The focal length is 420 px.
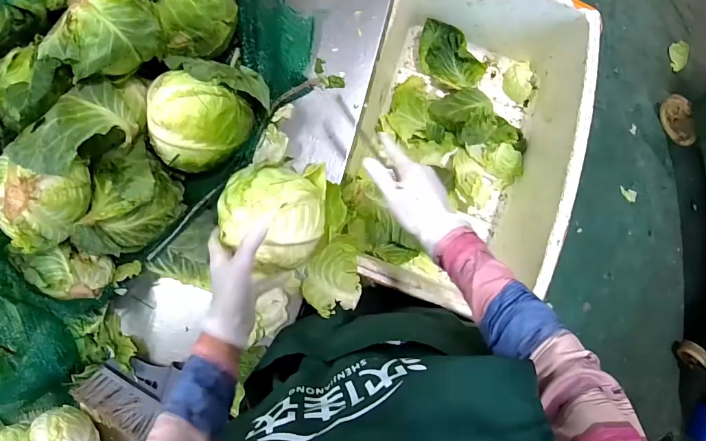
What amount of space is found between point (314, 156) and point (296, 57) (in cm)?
15.8

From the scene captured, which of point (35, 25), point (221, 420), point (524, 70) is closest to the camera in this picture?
point (221, 420)

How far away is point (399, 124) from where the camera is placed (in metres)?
1.012

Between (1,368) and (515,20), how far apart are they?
137.5 cm

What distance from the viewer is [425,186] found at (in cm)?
48.0

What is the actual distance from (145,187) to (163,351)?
0.290m

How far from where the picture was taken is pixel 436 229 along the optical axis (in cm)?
46.4

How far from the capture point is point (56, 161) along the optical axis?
39.7 centimetres

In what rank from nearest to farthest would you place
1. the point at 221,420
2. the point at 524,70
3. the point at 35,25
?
the point at 221,420 → the point at 35,25 → the point at 524,70

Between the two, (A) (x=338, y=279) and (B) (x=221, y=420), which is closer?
(B) (x=221, y=420)

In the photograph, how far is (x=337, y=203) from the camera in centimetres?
55.9

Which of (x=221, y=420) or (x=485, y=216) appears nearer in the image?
(x=221, y=420)

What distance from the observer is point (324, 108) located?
0.614m

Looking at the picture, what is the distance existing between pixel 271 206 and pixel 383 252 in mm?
529

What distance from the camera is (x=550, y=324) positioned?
36.5 centimetres

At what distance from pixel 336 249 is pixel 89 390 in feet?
1.593

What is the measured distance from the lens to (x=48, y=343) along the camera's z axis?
1.837 ft

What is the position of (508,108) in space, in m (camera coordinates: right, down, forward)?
(0.422, -0.286, 1.038)

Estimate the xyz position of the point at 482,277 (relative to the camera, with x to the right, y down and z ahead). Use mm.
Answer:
(134, 58, 414)

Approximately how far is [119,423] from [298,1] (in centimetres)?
77.5

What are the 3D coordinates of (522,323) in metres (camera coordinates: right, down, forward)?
(0.163, 0.096, 0.367)

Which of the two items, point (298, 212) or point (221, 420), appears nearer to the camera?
point (221, 420)

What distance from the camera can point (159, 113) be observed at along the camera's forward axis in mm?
471
